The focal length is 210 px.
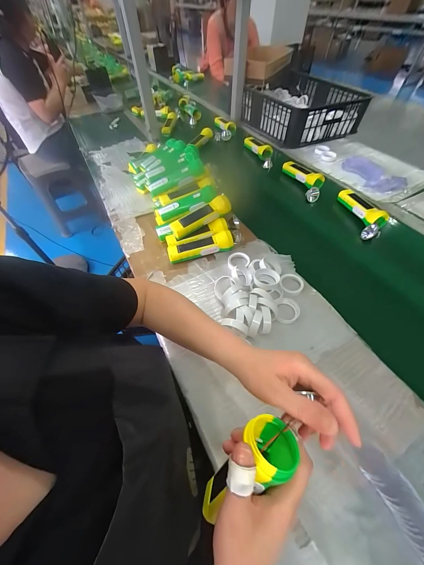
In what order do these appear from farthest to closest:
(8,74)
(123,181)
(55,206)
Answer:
(55,206) → (8,74) → (123,181)

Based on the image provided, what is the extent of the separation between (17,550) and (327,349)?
432 millimetres

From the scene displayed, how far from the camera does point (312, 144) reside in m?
0.939

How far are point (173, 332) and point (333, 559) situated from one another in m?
0.333

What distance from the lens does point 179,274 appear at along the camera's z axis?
0.521m

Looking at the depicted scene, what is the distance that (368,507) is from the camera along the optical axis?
0.279 m

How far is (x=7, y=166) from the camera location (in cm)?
197.0

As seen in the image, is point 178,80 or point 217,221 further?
point 178,80

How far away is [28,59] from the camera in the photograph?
111.2cm

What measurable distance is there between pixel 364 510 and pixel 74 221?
2.134 meters

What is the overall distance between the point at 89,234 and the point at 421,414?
6.839 feet

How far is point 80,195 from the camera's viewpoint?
165.0 cm

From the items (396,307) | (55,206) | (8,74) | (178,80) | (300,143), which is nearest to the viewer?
(396,307)

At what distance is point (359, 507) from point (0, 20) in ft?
6.722

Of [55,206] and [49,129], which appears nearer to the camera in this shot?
[49,129]

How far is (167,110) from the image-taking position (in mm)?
1120

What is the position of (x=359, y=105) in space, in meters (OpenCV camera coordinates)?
(0.617, -0.742, 0.923)

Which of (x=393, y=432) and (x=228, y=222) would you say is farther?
(x=228, y=222)

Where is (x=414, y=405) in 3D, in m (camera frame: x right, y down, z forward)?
(0.327, 0.199, 0.348)

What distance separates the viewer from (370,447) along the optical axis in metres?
0.312

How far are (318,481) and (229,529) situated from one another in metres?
0.197

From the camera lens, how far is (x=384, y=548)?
0.258 m

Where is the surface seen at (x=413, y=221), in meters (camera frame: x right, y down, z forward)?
(0.570, -0.172, 0.619)
